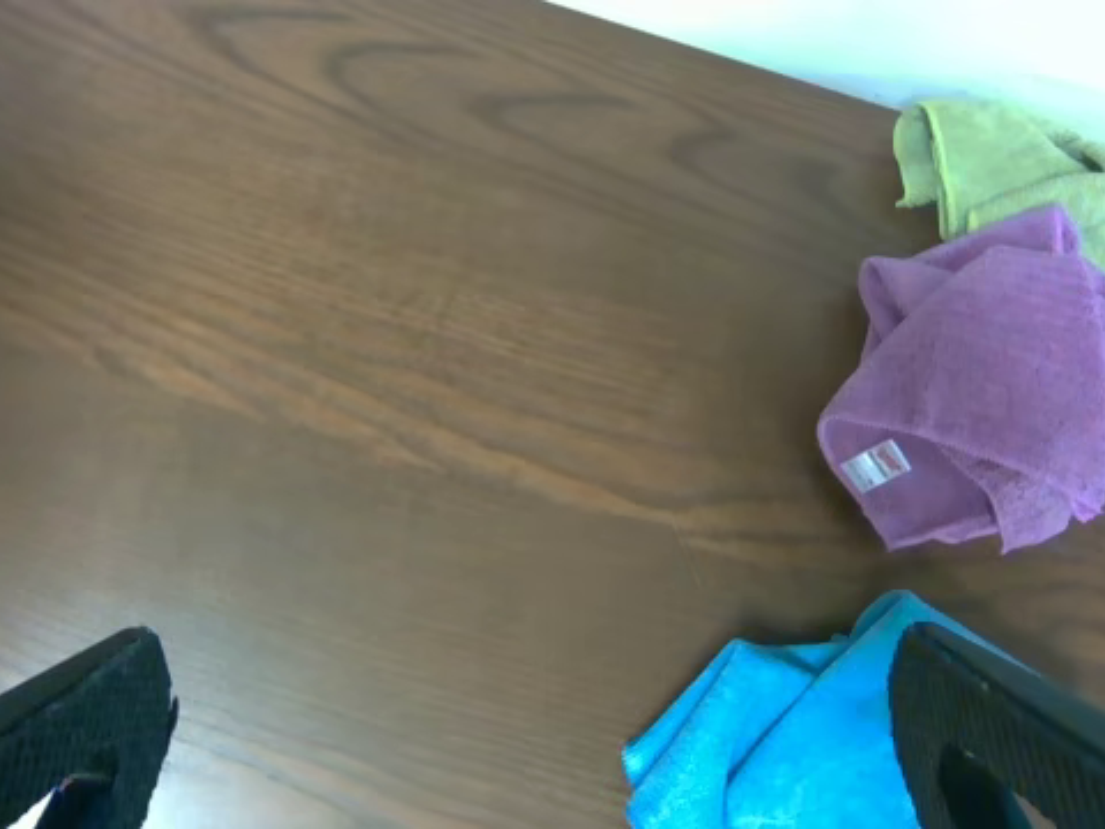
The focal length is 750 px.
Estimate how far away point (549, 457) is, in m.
0.430
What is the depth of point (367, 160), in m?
0.476
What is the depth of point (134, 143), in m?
0.461
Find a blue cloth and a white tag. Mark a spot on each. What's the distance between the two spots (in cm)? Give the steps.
Blue cloth: pixel (763, 751), depth ≈ 35.0 cm
White tag: pixel (880, 464), depth ≈ 42.3 cm
Offset in the image plane ≈ 15.9 cm
Depth offset = 42.3 - 35.0 = 7.3 cm
Total distance = √(offset in the image plane² + depth offset²) = √(15.9² + 7.3²) = 17.5 cm
